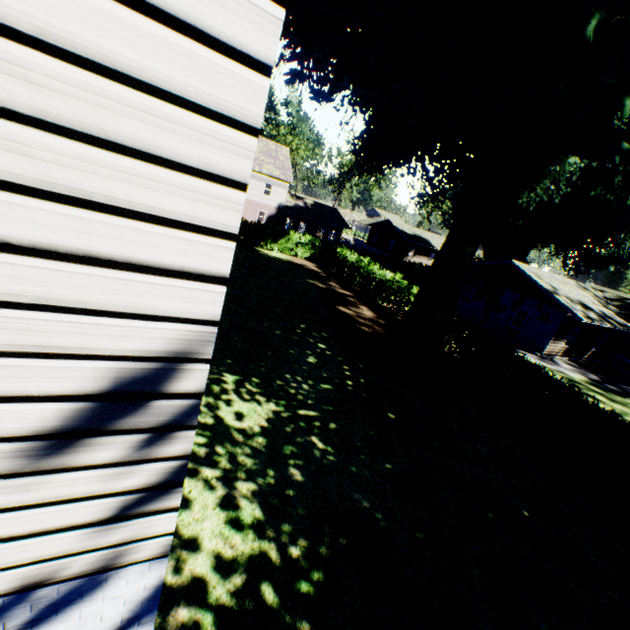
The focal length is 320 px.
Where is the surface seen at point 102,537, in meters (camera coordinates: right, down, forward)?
(-0.95, 0.99, 1.41)

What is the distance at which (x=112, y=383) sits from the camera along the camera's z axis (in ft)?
3.71

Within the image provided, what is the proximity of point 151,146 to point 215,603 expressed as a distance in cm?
571

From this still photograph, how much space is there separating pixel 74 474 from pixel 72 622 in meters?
0.98

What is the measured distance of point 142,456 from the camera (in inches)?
51.6

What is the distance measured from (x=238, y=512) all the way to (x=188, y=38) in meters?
6.50

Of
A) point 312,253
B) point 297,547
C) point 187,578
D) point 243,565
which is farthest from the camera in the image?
point 312,253

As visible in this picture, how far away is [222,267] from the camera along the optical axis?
3.67ft

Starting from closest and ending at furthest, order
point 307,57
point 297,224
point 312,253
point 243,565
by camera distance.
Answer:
point 243,565
point 307,57
point 312,253
point 297,224

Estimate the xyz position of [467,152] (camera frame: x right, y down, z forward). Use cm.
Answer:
(336, -360, 696)

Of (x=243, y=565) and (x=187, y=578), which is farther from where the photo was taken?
(x=243, y=565)

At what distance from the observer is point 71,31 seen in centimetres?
74

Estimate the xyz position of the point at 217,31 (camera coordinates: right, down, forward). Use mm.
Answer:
(-264, -763, 850)

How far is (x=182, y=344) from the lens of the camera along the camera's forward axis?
3.87 feet

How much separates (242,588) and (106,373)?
5.16 m

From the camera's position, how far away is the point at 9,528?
120 cm

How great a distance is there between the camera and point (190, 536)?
5.03 metres

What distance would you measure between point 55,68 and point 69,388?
928 mm

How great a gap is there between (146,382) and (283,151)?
48.0 m

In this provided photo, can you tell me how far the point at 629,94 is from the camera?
15.1 feet

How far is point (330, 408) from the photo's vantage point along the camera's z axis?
941 centimetres

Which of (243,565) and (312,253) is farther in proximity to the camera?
(312,253)

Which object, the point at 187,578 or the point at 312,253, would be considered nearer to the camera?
the point at 187,578
